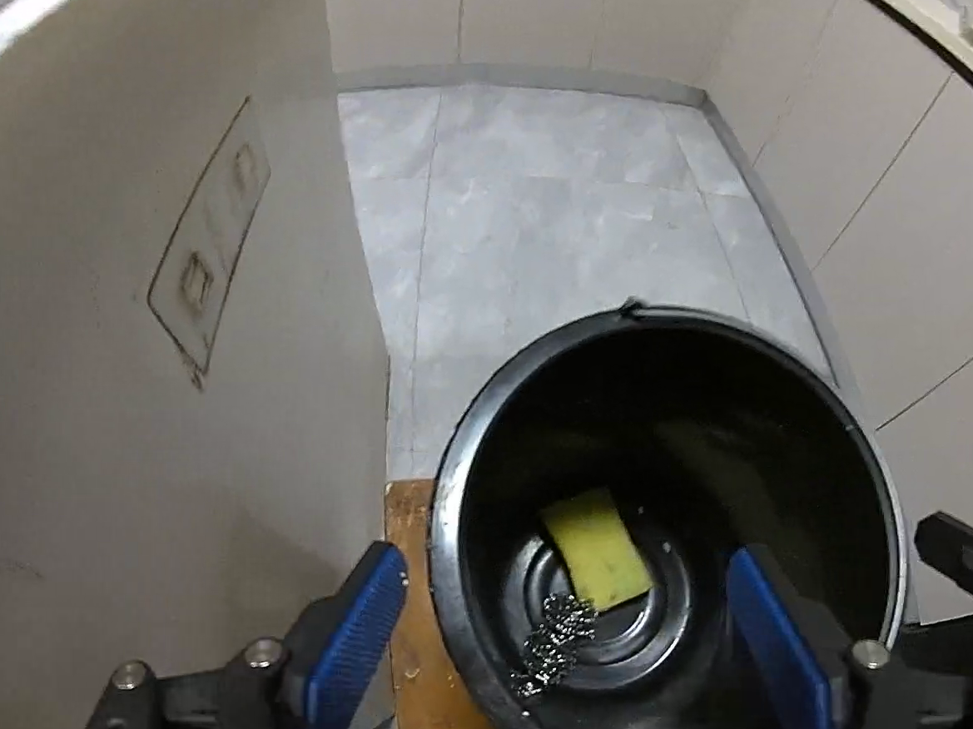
To reach where the black bucket at x=868, y=481 sits, must the yellow sponge move closer to the camera or farther from the camera?

closer

Which direction on screen, down or up, brings the wooden board at x=419, y=681 to the black bucket at x=868, y=481?

up

To be centred horizontally in the shot, must the black bucket at x=868, y=481 move to the right or to the left?

left

When the yellow sponge is moved to the wooden board at x=419, y=681, does it go right or left in the photo?

left

To get to the steel wool scourer, what vertical direction in the photo does the black bucket at x=868, y=481 need to move in?

down

Imagine someone sliding the steel wool scourer over to the black bucket at x=868, y=481. Right or left, in the image?

right

Going by the picture alone, is the wooden board at x=419, y=681 up or down from the yellow sponge? One word.

down

would the black bucket at x=868, y=481 travel farther from the camera or closer to it on its way to the wooden board at x=419, y=681?

farther

